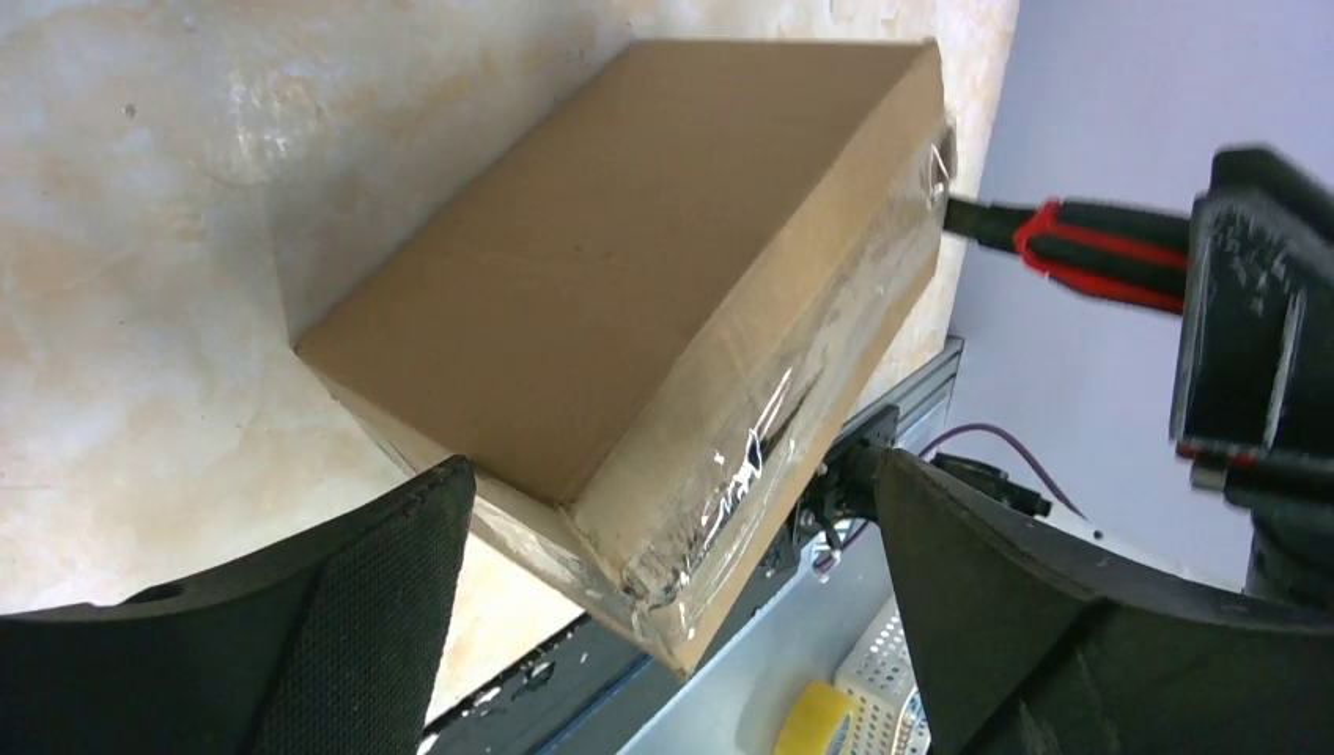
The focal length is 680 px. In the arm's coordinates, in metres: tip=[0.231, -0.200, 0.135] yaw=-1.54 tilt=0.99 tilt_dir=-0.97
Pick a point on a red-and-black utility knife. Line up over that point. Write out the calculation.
Red-and-black utility knife: at (1109, 250)
Going straight down, the gripper lands at: (670, 462)
Offset right in the image: about 0.143 m
Offset up in the image: about 0.031 m
Image right, in the arm's axes = (cos(yaw), sin(yaw)) = (cos(-1.54), sin(-1.54)) = (0.031, -1.000)
Image up, in the arm's axes = (-sin(yaw), cos(yaw)) = (1.000, 0.031)
Move = offset right * image right + offset up * image up = 0.143 * (0.031, -1.000) + 0.031 * (1.000, 0.031) = (0.035, -0.142) m
Target = tip + move = (0.231, -0.200) + (0.035, -0.142) = (0.266, -0.342) m
Distance to move = sqrt(0.035^2 + (-0.142)^2) = 0.146 m
Already lined up (within 0.02 m)? 0.146 >= 0.02, so no
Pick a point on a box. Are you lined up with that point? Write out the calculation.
Box: at (623, 329)
Going straight down, the gripper lands at: (670, 462)
Offset right in the image: about 0.007 m, ignoring height (the point only appears left of the landing spot because of the viewpoint)
Offset up in the image: about 0.026 m
Image right, in the arm's axes = (cos(yaw), sin(yaw)) = (cos(-1.54), sin(-1.54)) = (0.031, -1.000)
Image up, in the arm's axes = (-sin(yaw), cos(yaw)) = (1.000, 0.031)
Move = offset right * image right + offset up * image up = 0.007 * (0.031, -1.000) + 0.026 * (1.000, 0.031) = (0.026, -0.006) m
Target = tip + move = (0.231, -0.200) + (0.026, -0.006) = (0.257, -0.206) m
Distance to move = sqrt(0.026^2 + (-0.006)^2) = 0.027 m
Lined up (within 0.02 m)? 0.027 >= 0.02, so no
